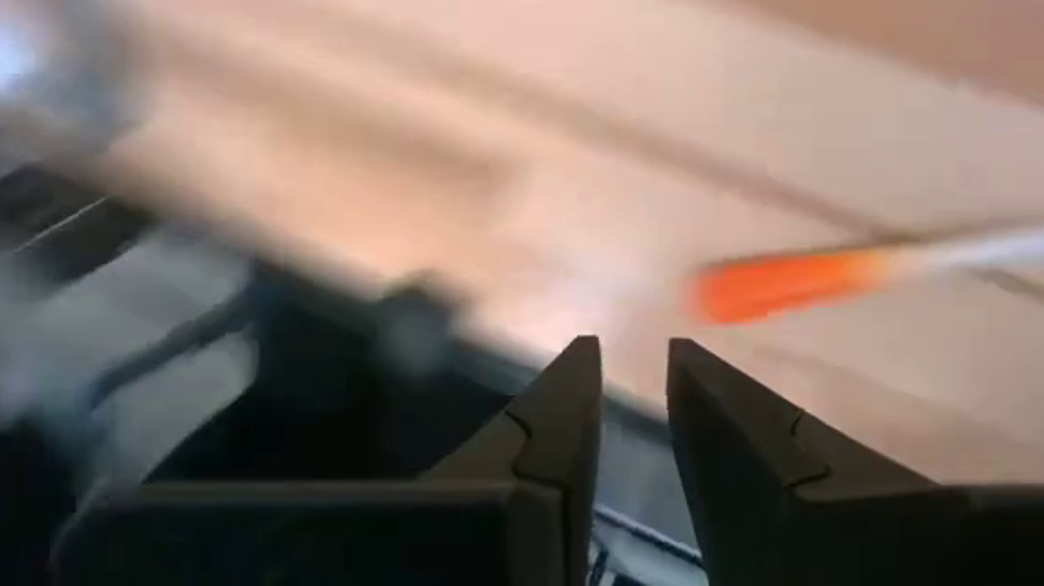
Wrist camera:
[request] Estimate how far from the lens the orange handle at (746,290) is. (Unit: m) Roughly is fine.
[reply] 0.19 metres
